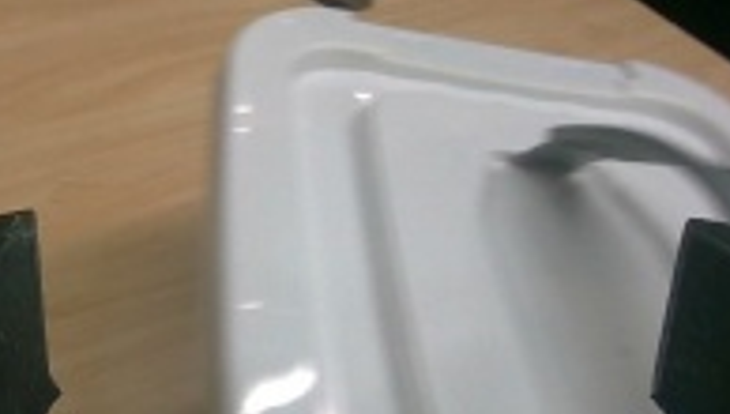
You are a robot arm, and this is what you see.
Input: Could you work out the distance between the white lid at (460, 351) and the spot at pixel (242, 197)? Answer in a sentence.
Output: The straight-line distance between the white lid at (460, 351) and the spot at pixel (242, 197) is 5.5 centimetres.
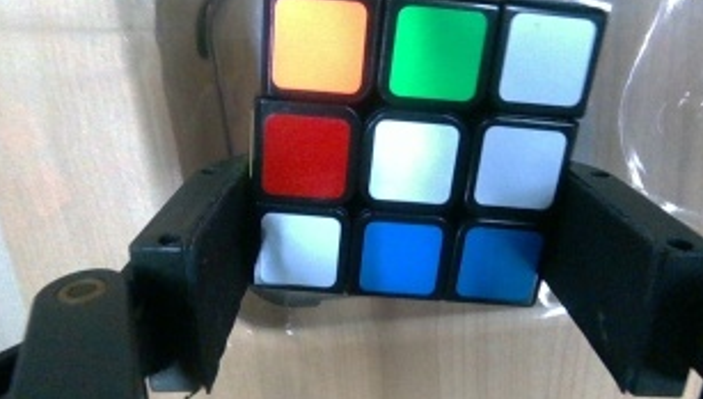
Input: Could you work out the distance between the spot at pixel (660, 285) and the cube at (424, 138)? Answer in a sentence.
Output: The straight-line distance between the spot at pixel (660, 285) and the cube at (424, 138) is 3.6 centimetres.
